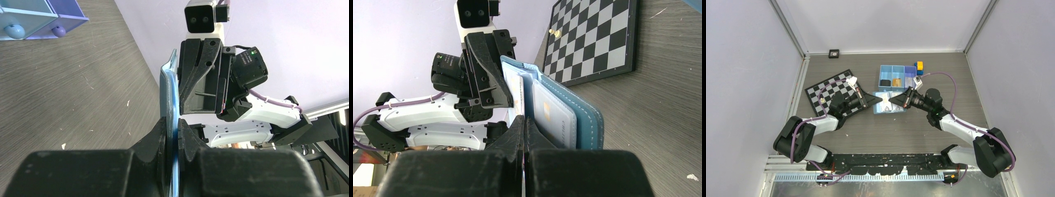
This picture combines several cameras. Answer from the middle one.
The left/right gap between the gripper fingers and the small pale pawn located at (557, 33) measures 8.7 centimetres to the right.
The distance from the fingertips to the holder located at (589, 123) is 7.9 centimetres.
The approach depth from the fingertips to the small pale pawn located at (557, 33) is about 39.6 centimetres.
